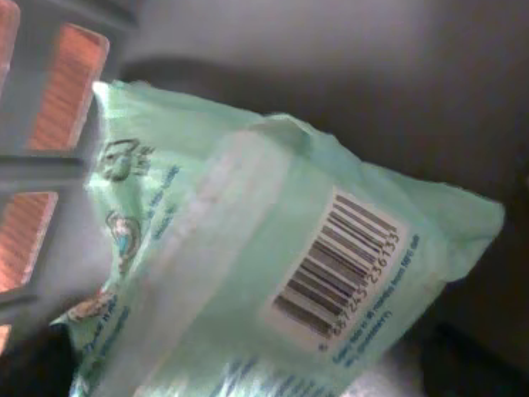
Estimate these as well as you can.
Operator: For alignment with the pale green packet @ (223, 347), what lateral step should the arm take? (in centimetres)
Robot: 0.3 cm left
